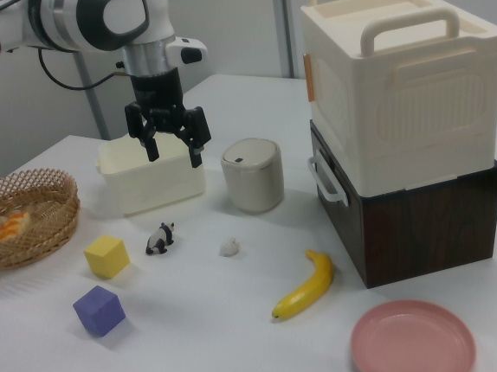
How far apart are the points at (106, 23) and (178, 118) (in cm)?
20.2
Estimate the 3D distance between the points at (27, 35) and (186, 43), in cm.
22.0
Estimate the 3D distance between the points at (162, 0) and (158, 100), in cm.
14.7
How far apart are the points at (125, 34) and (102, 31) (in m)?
0.03
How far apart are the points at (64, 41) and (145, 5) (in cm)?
12.0
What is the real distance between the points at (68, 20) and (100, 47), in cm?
4.8
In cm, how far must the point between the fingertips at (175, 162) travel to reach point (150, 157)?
4.6
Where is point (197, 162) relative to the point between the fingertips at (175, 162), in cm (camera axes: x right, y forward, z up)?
4.4, -3.4, -0.2
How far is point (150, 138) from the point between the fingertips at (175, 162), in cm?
5.9
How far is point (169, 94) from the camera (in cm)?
82.0
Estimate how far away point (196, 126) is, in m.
0.83
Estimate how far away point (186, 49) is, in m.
0.80
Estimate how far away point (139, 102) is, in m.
0.83
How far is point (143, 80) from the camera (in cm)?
81.2
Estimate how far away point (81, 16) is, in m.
0.66
